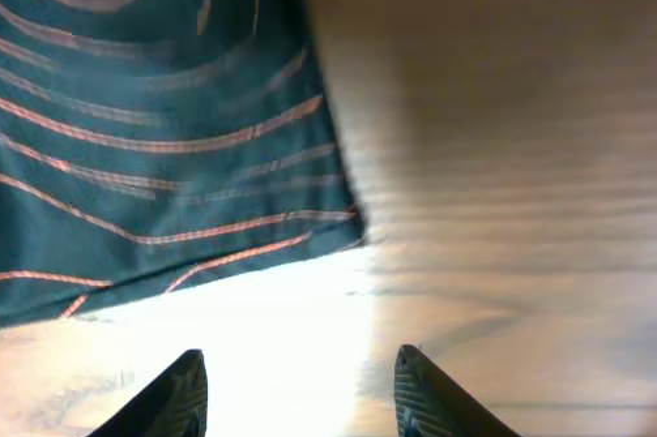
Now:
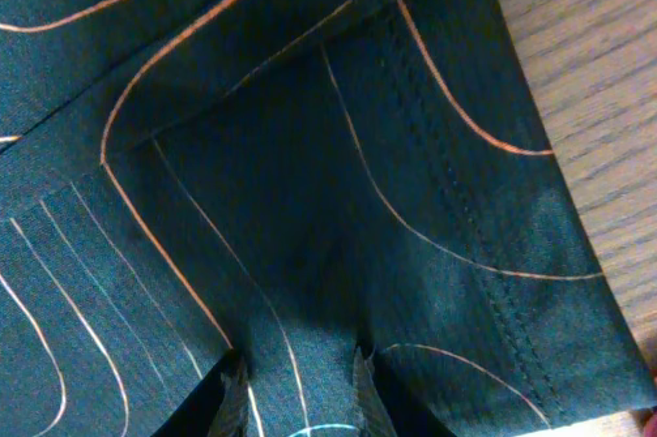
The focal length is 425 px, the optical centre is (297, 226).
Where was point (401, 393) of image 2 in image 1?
on the gripper
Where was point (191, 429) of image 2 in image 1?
on the gripper
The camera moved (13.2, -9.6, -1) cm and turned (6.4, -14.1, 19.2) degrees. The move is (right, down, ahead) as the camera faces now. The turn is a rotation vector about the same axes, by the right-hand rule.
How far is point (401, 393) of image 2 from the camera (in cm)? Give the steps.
Same point in image 1: it moves with the camera, so can't triangulate
Depth by eye ≈ 7.3 cm
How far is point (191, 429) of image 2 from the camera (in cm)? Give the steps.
Same point in image 1: it moves with the camera, so can't triangulate
Depth by eye ≈ 6.2 cm
